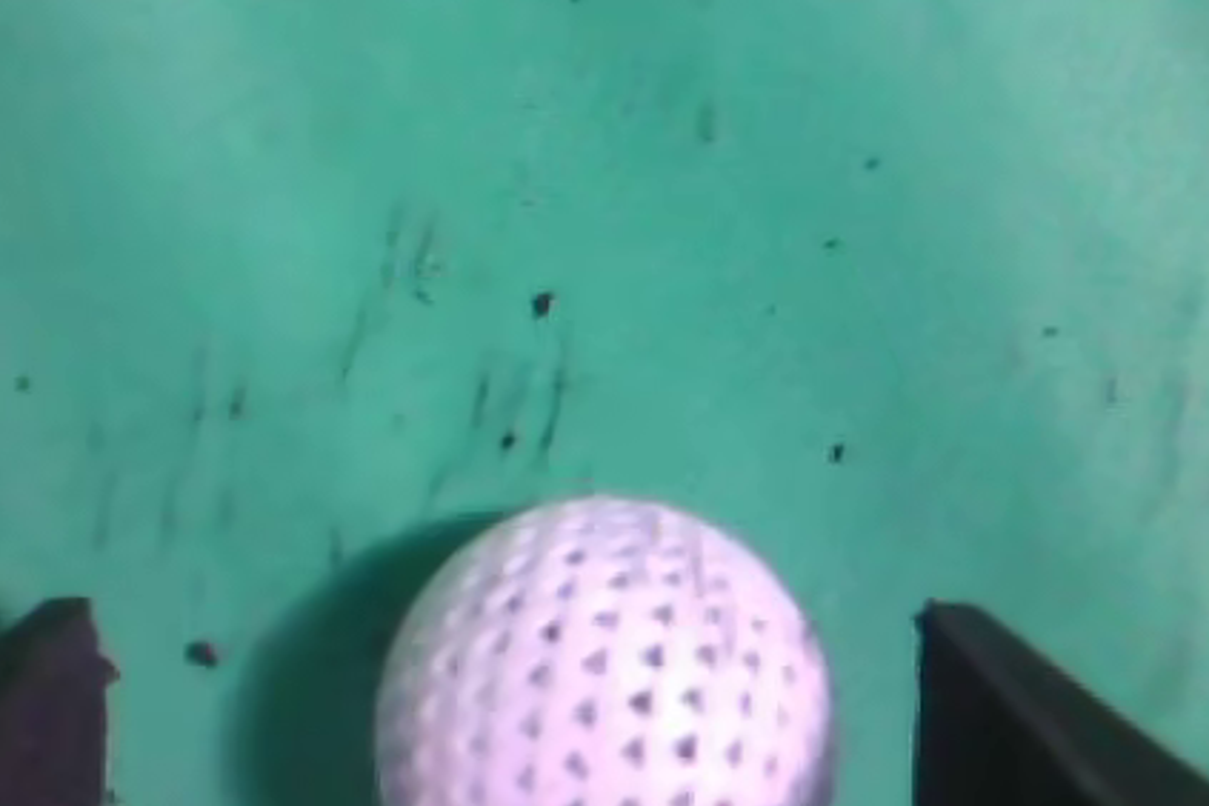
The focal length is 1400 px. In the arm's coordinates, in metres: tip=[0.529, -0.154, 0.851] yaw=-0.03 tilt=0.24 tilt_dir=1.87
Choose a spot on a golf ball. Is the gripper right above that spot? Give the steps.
Golf ball: at (604, 741)
Spot straight below the gripper: (499, 567)
Error right in the picture ≈ 0.009 m
Error up in the picture ≈ -0.011 m
Picture right, in the arm's axes = (cos(yaw), sin(yaw)) = (cos(-0.03), sin(-0.03)) = (1.000, -0.030)
Picture up, in the arm's axes = (-sin(yaw), cos(yaw)) = (0.030, 1.000)
Move = error right · picture right + error up · picture up = 0.009 · (1.000, -0.030) + (-0.011) · (0.030, 1.000) = (0.009, -0.011) m
New position = tip + move = (0.529, -0.154) + (0.009, -0.011) = (0.538, -0.165) m
Distance to move = √(0.009² + (-0.011)²) = 0.014 m
Lined up (within 0.02 m)? 0.014 < 0.02, so yes
